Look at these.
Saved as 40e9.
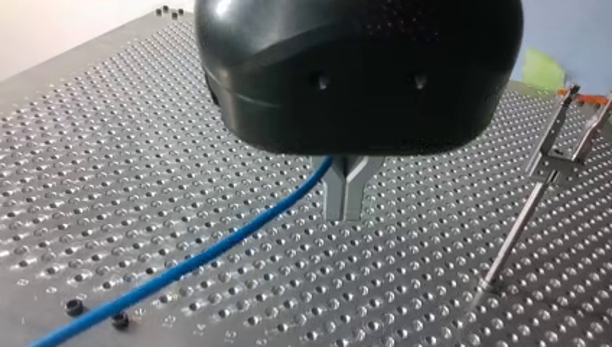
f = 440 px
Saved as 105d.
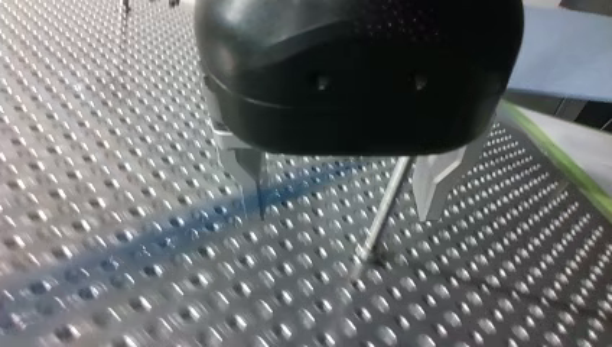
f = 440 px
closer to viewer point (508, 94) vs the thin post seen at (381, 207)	the thin post seen at (381, 207)
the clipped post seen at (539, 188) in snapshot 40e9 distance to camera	299 millimetres
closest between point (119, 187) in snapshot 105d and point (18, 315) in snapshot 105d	point (18, 315) in snapshot 105d
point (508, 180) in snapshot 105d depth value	429 millimetres
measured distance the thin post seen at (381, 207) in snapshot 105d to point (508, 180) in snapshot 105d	243 millimetres
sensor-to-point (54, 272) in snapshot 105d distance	184 millimetres
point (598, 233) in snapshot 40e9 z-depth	442 millimetres
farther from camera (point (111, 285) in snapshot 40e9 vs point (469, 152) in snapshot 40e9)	point (469, 152) in snapshot 40e9
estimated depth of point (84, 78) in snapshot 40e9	538 millimetres
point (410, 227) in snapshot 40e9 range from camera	398 millimetres
